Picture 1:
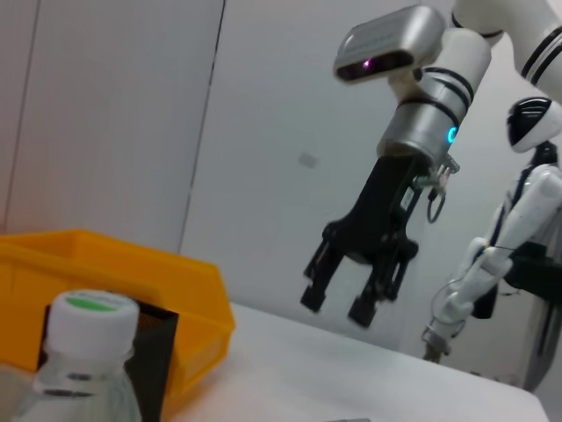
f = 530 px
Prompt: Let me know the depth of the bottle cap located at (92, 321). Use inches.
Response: 7.6 inches

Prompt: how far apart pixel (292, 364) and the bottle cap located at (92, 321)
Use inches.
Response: 20.5 inches

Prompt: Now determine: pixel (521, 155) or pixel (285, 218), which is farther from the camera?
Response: pixel (521, 155)

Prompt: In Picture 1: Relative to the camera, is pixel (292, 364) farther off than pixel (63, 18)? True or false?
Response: true

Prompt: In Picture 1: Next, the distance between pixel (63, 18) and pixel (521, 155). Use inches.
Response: 91.2 inches

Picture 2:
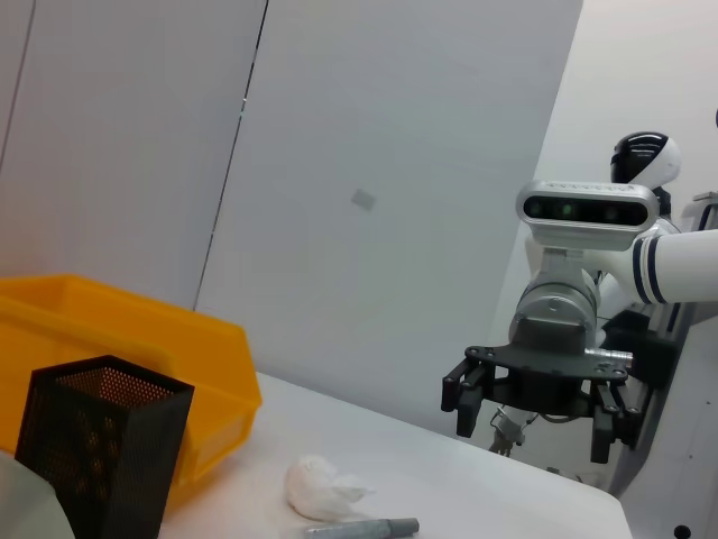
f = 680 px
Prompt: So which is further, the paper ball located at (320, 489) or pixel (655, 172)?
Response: pixel (655, 172)

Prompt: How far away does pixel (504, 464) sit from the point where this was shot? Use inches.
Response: 32.3 inches

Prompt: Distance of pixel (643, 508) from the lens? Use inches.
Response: 78.5 inches

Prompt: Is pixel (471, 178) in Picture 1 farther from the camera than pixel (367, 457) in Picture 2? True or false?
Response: true

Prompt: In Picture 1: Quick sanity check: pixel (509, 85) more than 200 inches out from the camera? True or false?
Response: false

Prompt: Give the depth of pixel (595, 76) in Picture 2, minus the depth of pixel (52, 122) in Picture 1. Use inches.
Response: 73.9 inches

